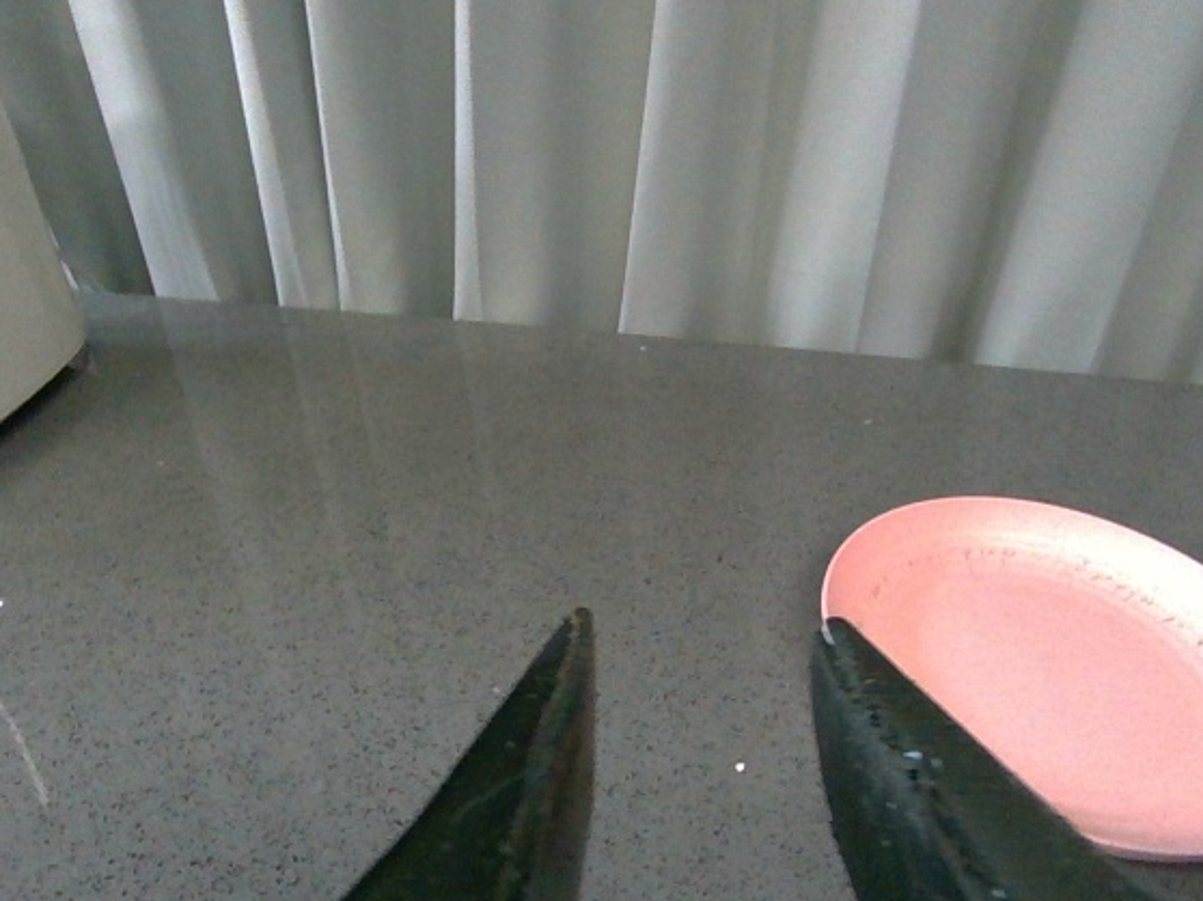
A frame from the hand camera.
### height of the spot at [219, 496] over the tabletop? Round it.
0 centimeters.

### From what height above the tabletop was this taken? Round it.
31 centimeters.

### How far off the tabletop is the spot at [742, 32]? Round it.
25 centimeters.

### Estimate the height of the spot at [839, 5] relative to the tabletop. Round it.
27 centimeters.

